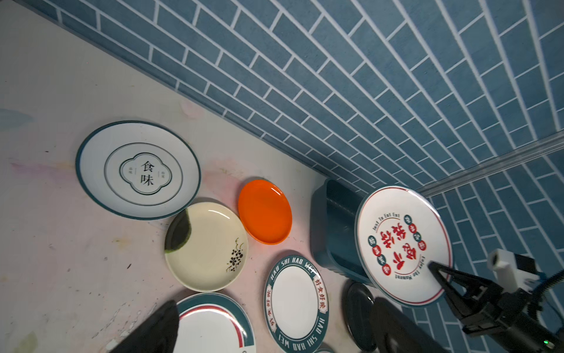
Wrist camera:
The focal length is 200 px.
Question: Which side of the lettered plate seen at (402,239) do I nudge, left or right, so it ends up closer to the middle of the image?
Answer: right

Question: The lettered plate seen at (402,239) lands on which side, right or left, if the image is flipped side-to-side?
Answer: left

